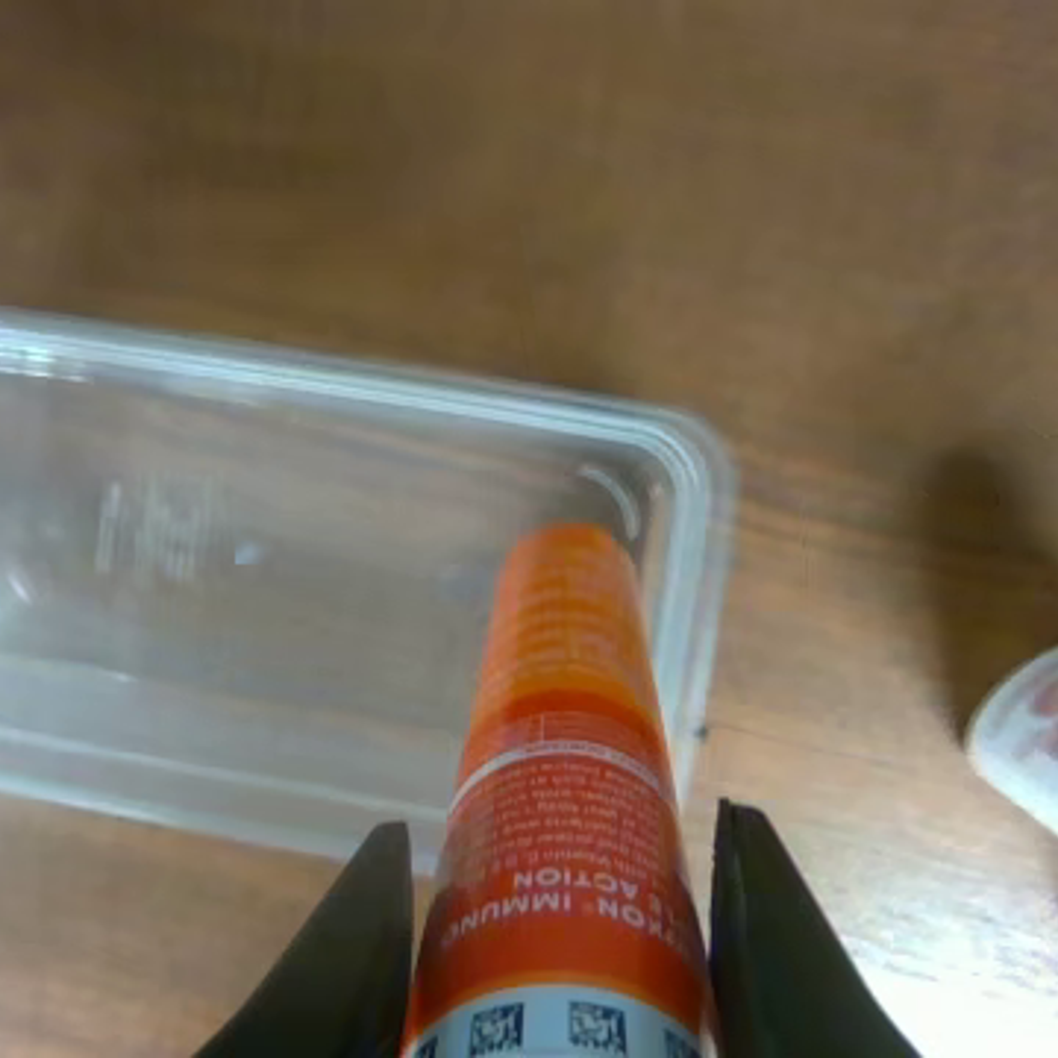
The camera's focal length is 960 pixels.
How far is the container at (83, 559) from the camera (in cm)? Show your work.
True size: about 18.7 cm
Opposite edges: (117, 814), (188, 340)
Size in the image = sqrt((188 - 117)^2 + (814 - 340)^2) = 479 px
Distance = focal length * true size / size in the image = 960 * 18.7 / 479 = 37.5 cm
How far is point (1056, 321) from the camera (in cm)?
33.1
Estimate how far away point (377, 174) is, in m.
0.351
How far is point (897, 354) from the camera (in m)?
0.337
